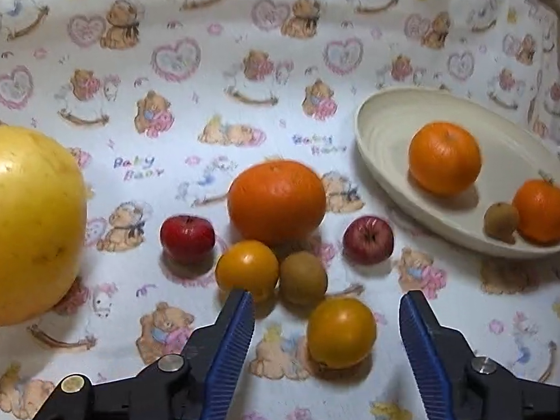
is the small yellow-orange fruit seen at column 340, row 332 thinner than 10 mm across
True or false?
Answer: False
is the kiwi seen at column 302, row 278 thinner than 40 mm across
True or false?
Answer: True
Roughly how far is the small yellow-orange fruit seen at column 340, row 332 from the kiwi seen at column 302, row 278 in the actual scene?
Answer: 31 mm
